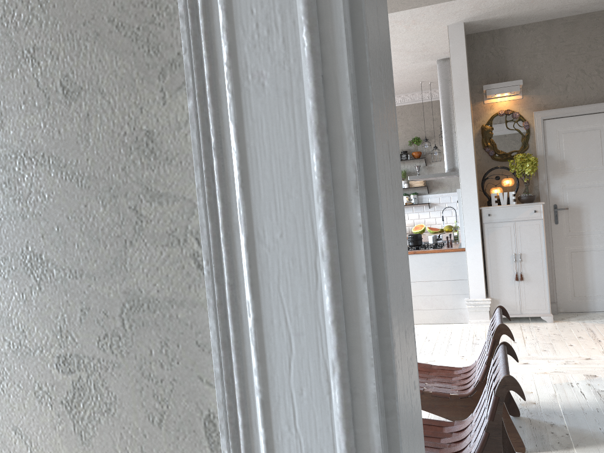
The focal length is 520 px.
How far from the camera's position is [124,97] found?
66cm

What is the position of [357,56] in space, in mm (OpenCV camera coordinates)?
(36, -187, 574)

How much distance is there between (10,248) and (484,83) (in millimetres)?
6038

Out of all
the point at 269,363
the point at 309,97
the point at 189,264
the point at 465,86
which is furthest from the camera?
the point at 465,86

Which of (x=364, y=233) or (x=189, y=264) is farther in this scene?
(x=189, y=264)

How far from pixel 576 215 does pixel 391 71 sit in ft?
19.0

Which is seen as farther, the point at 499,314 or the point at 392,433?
the point at 499,314

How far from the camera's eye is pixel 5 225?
2.41 feet

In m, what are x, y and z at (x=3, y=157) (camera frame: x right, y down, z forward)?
(-0.45, -0.10, 0.73)

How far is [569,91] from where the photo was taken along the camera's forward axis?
580 centimetres

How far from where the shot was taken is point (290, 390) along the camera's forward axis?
594mm

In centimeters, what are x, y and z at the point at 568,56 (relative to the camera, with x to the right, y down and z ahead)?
(270, -188, 578)

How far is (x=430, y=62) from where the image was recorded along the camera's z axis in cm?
716

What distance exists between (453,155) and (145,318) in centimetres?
678

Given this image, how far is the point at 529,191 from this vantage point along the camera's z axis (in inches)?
235

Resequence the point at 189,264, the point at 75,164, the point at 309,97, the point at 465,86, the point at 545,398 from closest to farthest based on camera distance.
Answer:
1. the point at 309,97
2. the point at 189,264
3. the point at 75,164
4. the point at 545,398
5. the point at 465,86

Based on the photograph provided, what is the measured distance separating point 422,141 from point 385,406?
29.4 feet

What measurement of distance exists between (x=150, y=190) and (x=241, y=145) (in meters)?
0.15

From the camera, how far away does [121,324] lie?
684mm

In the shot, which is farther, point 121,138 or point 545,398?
point 545,398

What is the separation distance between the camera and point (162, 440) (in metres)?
0.68

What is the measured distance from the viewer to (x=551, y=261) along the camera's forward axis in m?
5.90

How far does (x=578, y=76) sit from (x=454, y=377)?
4.11 metres
